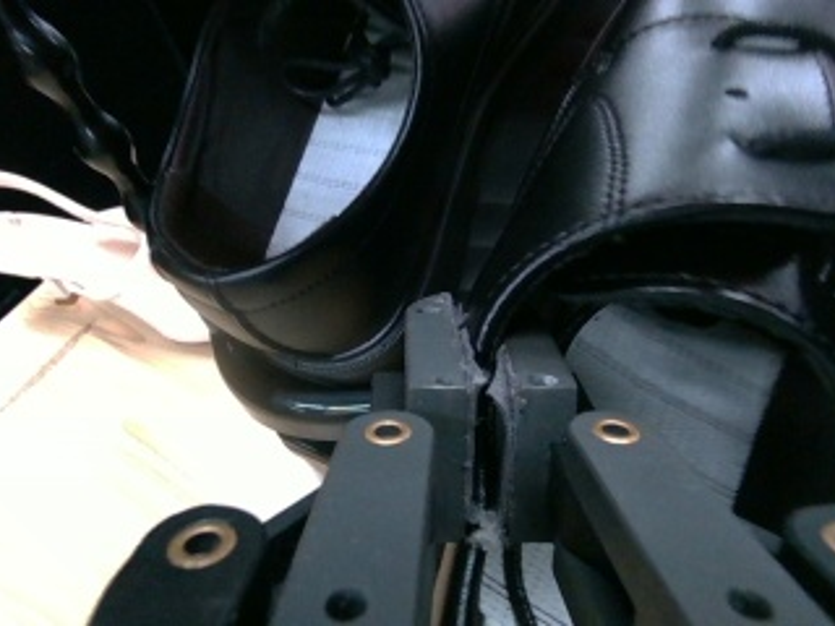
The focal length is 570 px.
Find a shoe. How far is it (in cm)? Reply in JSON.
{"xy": [87, 254], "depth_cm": 37.7}
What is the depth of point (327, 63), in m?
0.214
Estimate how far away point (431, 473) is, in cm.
6.6
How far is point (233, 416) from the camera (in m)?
0.346
